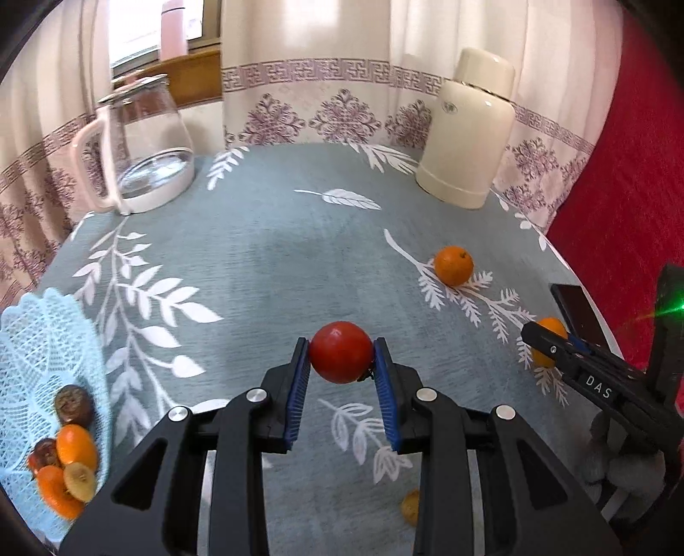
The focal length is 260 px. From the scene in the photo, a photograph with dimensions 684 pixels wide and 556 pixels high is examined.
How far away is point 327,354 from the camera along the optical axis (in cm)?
10.7

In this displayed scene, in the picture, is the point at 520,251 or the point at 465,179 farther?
the point at 465,179

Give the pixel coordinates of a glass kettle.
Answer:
[137,146]

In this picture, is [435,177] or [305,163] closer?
[435,177]

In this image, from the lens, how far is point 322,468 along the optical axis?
133 mm

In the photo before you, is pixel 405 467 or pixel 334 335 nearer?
pixel 334 335

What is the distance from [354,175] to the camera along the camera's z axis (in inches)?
14.67

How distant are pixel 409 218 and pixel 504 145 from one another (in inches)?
7.94

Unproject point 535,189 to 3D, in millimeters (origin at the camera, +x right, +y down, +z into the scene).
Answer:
(623, -290, 630)

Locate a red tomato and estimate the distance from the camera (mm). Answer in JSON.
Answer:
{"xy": [341, 352], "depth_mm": 106}

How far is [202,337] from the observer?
18.5cm

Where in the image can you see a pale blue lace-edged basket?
(39, 338)

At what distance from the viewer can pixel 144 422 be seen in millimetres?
130

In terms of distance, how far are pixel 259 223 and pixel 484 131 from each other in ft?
1.039

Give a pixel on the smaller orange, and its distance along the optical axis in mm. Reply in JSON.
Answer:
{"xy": [454, 264], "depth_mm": 228}

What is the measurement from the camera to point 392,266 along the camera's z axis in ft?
0.830

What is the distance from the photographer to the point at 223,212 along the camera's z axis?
0.291 meters

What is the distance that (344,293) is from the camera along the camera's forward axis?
8.96 inches

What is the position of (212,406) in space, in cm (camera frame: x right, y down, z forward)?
(-8.7, 8.7, 15.1)

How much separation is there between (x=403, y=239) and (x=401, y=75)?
0.410 metres

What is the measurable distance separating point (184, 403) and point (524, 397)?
0.880 ft
